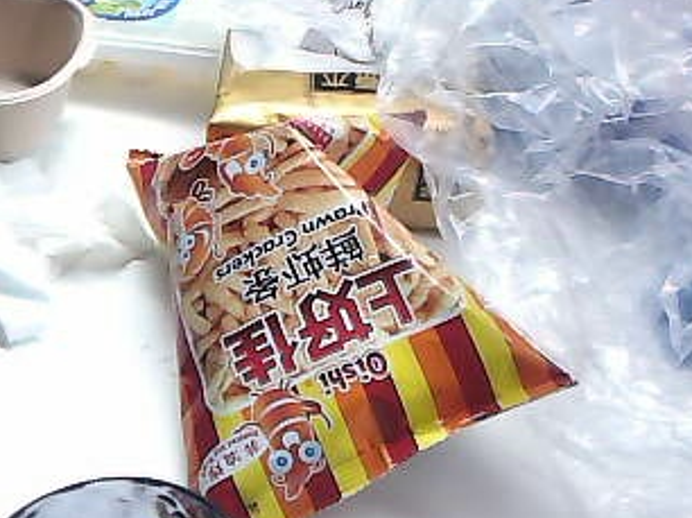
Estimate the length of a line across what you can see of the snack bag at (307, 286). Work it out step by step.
Actual size ≈ 14.7 cm
Edge pixels: (231, 138), (397, 462)
Size in the image = √((397 − 231)² + (462 − 138)²) = 364 px
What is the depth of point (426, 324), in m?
0.38
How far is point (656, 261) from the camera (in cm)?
34.7
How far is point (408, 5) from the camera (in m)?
0.47
